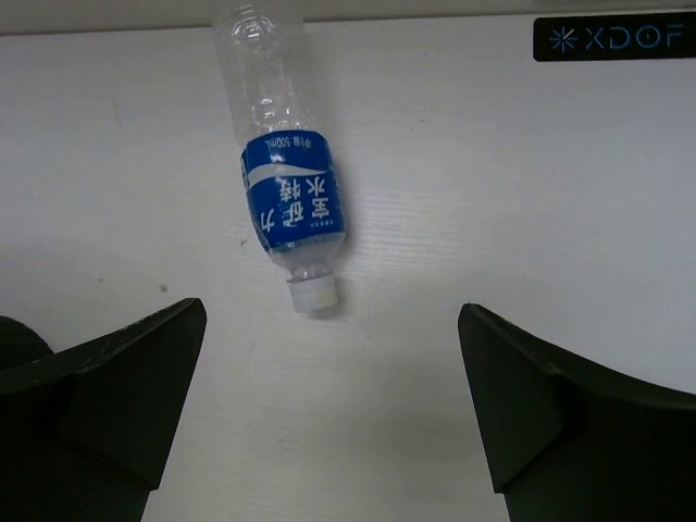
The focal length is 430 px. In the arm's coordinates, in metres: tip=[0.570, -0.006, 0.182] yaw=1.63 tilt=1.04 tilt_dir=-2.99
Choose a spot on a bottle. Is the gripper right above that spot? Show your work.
Bottle: at (296, 209)
Spot straight below the gripper: (375, 323)
Gap right in the picture ≈ -0.042 m
Gap up in the picture ≈ 0.068 m
Picture right, in the arm's axes = (cos(yaw), sin(yaw)) = (cos(1.63), sin(1.63)) = (-0.059, 0.998)
Picture up, in the arm's axes = (-sin(yaw), cos(yaw)) = (-0.998, -0.059)
Move = gap right × picture right + gap up × picture up = -0.042 × (-0.059, 0.998) + 0.068 × (-0.998, -0.059) = (-0.065, -0.046) m
Goal = tip + move = (0.570, -0.006) + (-0.065, -0.046) = (0.505, -0.052) m
Distance to move = √((-0.065)² + (-0.046)²) = 0.080 m
Lined up (within 0.02 m)? 0.080 ≥ 0.02, so no
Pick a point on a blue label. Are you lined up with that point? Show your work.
Blue label: at (288, 174)
Spot straight below the gripper: (375, 323)
Gap right in the picture ≈ -0.047 m
Gap up in the picture ≈ 0.089 m
Picture right, in the arm's axes = (cos(yaw), sin(yaw)) = (cos(1.63), sin(1.63)) = (-0.059, 0.998)
Picture up, in the arm's axes = (-sin(yaw), cos(yaw)) = (-0.998, -0.059)
Move = gap right × picture right + gap up × picture up = -0.047 × (-0.059, 0.998) + 0.089 × (-0.998, -0.059) = (-0.086, -0.052) m
Goal = tip + move = (0.570, -0.006) + (-0.086, -0.052) = (0.484, -0.058) m
Distance to move = √((-0.086)² + (-0.052)²) = 0.100 m
Lined up (within 0.02 m)? 0.100 ≥ 0.02, so no
